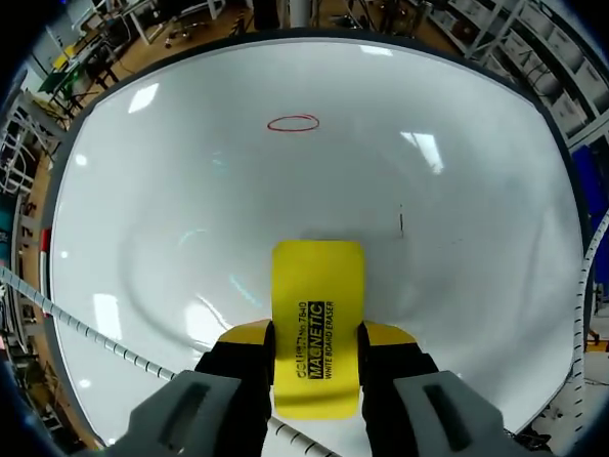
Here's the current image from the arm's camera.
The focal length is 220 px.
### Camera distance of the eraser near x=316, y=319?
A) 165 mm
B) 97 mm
B)

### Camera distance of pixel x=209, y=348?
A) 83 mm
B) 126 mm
B)

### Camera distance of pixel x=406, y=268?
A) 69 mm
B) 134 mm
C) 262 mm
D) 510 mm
B)

